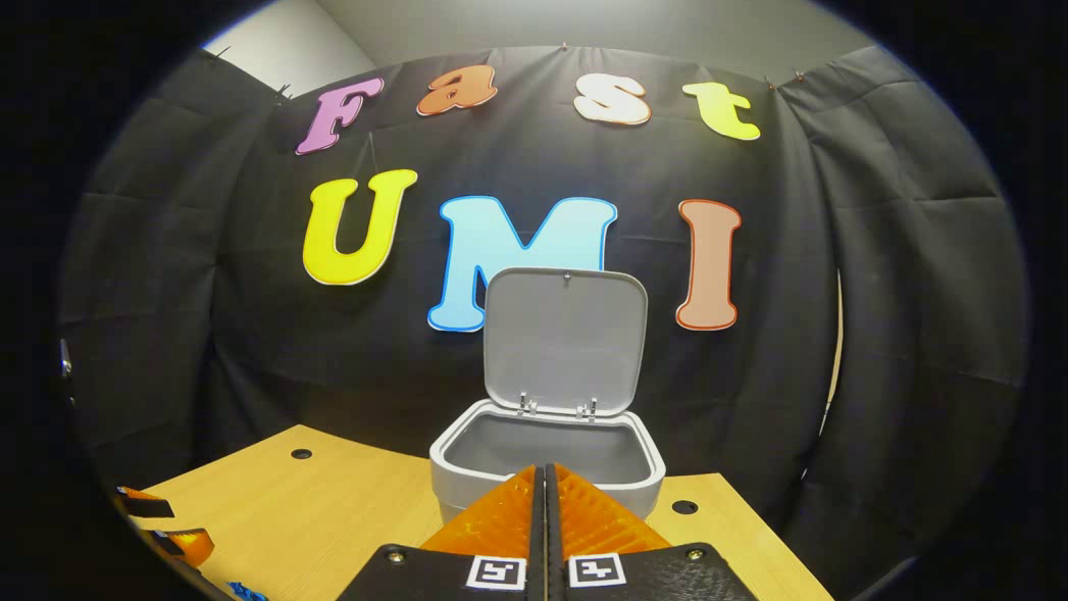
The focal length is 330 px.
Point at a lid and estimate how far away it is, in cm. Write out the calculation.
Pixel: (563, 312)
Edges: (484, 337), (643, 346)
Size in the image = sqrt((643 - 484)**2 + (346 - 337)**2) = 159 px
True size ~ 18.7 cm
Depth = focal length * true size / size in the image = 330 * 18.7 / 159 = 38.8 cm
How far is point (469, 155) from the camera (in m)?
0.585
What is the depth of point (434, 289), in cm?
59.3
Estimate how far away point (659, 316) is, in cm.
57.9
